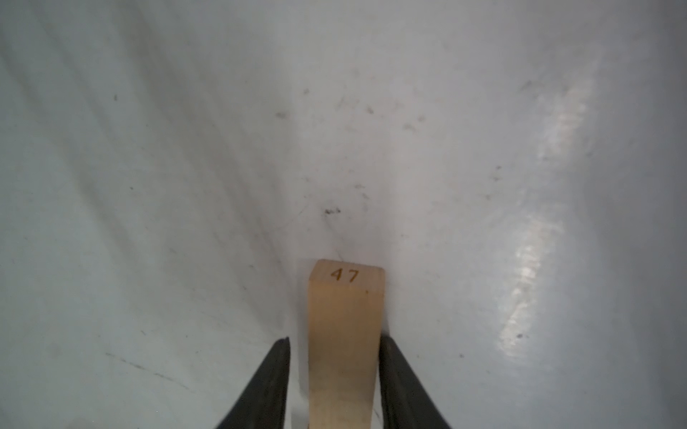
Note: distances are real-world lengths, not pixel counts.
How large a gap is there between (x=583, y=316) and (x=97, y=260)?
0.196 metres

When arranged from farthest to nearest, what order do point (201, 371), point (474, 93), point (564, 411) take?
point (201, 371), point (564, 411), point (474, 93)

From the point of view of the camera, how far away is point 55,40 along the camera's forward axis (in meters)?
0.087

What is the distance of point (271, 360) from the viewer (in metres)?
0.080

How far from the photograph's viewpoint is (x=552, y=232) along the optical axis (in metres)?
0.068

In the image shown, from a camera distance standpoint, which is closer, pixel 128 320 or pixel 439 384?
pixel 439 384

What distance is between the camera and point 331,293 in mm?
76

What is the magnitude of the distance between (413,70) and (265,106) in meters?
0.045

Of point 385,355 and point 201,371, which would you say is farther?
point 201,371

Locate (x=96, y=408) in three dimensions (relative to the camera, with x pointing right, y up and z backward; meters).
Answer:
(-0.160, -0.122, -0.161)

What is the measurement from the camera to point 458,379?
0.091 metres

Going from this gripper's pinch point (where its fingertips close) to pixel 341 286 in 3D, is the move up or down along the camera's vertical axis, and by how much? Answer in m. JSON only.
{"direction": "up", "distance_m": 0.030}

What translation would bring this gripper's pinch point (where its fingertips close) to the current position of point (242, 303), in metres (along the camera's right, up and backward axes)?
(-0.040, 0.014, -0.010)

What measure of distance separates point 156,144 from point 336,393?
0.109 metres

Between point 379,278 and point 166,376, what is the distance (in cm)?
13.5

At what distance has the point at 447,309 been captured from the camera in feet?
0.274

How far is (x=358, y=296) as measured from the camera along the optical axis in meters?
0.074

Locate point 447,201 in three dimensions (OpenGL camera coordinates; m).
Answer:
(0.034, 0.004, -0.073)

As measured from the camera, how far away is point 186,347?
4.79 inches

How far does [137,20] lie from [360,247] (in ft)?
0.332

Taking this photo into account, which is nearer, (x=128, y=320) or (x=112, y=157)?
(x=112, y=157)

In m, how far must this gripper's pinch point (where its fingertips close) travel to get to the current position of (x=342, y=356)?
0.014

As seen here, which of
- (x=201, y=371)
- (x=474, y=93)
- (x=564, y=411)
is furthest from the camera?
(x=201, y=371)

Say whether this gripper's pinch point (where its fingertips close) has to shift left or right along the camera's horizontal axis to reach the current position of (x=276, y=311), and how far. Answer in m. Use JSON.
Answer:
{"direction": "left", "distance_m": 0.025}

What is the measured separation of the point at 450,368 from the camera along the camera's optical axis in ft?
0.296

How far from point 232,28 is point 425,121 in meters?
0.063

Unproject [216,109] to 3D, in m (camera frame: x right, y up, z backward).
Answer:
(-0.040, 0.033, -0.081)
